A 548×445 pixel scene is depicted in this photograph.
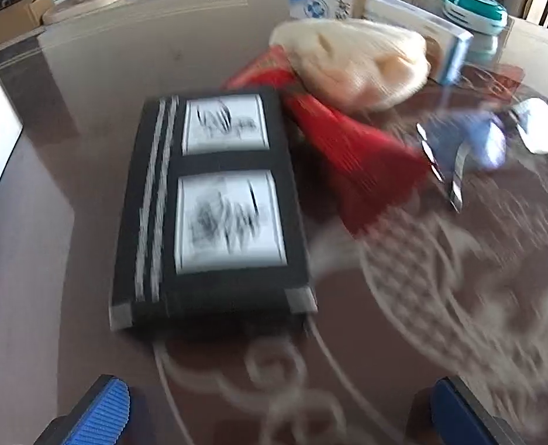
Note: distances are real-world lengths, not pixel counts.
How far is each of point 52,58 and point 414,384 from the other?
391mm

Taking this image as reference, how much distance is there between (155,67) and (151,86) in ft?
0.096

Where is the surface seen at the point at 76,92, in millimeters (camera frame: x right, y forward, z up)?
(-148, 230, 104)

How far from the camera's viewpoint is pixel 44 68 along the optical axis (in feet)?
0.876

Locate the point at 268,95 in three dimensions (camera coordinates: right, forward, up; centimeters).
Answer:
(-0.3, 15.2, 5.7)

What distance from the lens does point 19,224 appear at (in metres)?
0.157

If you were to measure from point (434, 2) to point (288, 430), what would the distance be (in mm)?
471

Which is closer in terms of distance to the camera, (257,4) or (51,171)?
(51,171)

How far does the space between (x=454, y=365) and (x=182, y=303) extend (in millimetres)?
101

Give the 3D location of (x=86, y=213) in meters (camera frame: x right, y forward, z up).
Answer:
(-0.093, 0.160, 0.007)

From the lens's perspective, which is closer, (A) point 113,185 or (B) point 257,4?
(A) point 113,185

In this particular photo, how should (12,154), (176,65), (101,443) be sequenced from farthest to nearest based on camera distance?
1. (176,65)
2. (12,154)
3. (101,443)

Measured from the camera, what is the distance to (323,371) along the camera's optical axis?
0.380 feet

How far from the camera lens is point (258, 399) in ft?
0.362

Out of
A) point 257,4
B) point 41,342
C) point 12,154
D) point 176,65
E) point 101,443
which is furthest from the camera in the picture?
point 257,4

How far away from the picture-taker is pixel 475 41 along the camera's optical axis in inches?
11.41

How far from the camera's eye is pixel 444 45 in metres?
0.201

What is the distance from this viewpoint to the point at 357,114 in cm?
19.9

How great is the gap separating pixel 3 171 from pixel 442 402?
26.6cm

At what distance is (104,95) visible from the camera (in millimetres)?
223

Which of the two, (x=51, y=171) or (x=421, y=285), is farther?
(x=51, y=171)

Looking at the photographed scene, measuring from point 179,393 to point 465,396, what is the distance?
95mm

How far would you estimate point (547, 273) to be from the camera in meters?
0.137
